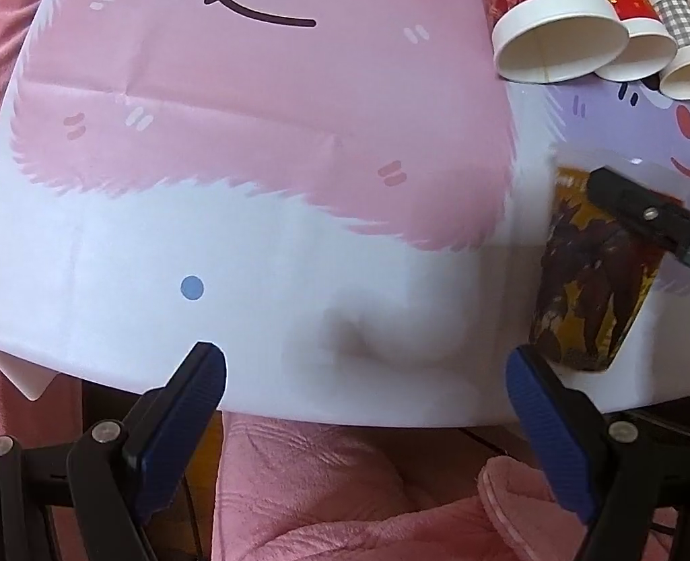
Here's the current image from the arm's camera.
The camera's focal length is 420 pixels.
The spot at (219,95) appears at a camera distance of 21.0 cm.
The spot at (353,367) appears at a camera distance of 23.5 cm.
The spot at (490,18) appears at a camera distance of 20.3 cm.
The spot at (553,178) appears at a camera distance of 25.0 cm.
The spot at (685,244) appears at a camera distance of 11.5 cm.
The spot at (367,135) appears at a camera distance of 22.7 cm.
